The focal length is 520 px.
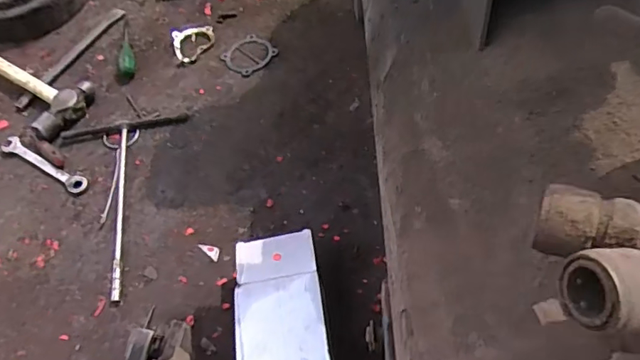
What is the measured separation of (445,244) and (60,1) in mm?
1021

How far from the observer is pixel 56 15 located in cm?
102.3

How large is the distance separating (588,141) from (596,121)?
1.3 centimetres

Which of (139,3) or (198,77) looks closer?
(198,77)

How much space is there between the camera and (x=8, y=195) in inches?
31.36

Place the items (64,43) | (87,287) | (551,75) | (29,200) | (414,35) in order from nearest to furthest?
(551,75), (414,35), (87,287), (29,200), (64,43)

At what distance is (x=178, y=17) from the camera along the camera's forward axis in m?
1.030

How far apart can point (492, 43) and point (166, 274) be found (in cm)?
53.2

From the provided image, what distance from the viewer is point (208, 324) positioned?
65.9 cm

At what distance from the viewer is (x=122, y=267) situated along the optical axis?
2.312ft

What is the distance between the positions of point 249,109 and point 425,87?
21.24 inches

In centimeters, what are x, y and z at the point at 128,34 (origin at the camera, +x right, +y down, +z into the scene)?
(-38.0, -28.8, 102.1)

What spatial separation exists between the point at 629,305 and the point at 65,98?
2.946 feet

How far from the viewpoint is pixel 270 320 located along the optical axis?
0.588 m

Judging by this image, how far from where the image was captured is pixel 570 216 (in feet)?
0.529

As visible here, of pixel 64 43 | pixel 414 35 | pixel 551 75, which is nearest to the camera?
pixel 551 75

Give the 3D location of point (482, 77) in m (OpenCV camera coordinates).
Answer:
(0.103, -0.065, 0.328)

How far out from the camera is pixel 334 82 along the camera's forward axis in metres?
0.881

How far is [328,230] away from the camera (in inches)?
27.96

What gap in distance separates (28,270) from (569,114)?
710 mm

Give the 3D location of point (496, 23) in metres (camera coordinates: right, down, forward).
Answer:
(0.115, -0.102, 0.337)

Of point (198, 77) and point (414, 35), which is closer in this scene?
point (414, 35)

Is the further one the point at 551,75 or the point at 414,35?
the point at 414,35
